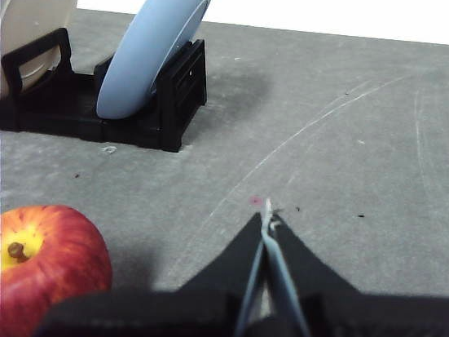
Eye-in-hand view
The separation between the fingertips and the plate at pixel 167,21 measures 23 cm.
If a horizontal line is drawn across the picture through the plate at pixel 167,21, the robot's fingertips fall below it.
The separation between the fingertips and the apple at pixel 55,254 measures 12 cm.
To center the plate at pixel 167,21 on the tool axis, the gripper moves 8 cm left and 6 cm up.
